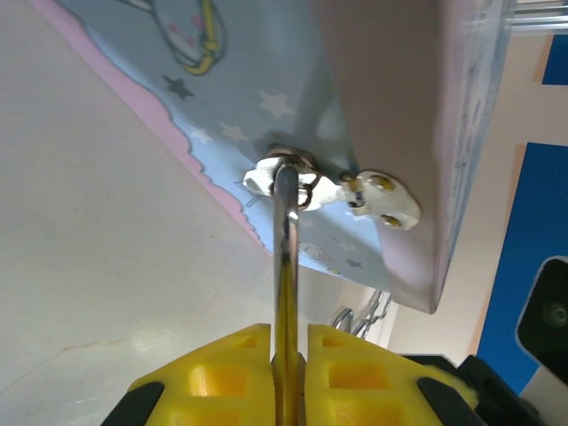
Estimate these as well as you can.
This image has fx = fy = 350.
Tell me the horizontal and vertical moves to align the end effector with the shackle at (286, 213).
[A] 0.1 inches to the left, 1.5 inches up
[B] 0.1 inches to the left, 1.5 inches down

[A]

